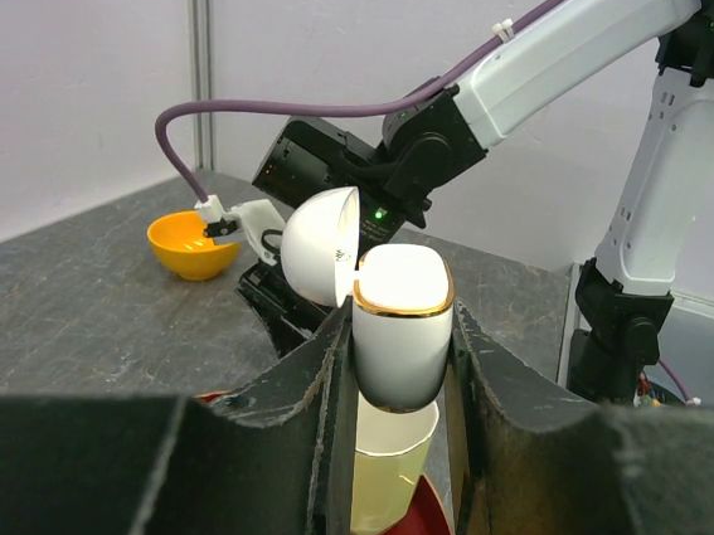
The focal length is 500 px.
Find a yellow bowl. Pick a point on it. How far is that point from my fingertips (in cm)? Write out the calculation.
Where the fingertips would meet: pixel (404, 309), depth ≈ 14.9 cm
Yellow bowl: pixel (169, 242), depth ≈ 62.1 cm
Forward = object depth − fingertip depth = 62.1 − 14.9 = 47.2 cm
Right of the fingertips ≈ -30.3 cm
Down from the fingertips ≈ -2.5 cm
Straight-line distance = √(forward² + right² + down²) = √(47.2² + (-30.3)² + (-2.5)²) = 56.1 cm
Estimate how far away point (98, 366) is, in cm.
47.1
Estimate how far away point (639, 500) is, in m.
0.031
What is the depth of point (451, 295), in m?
0.110
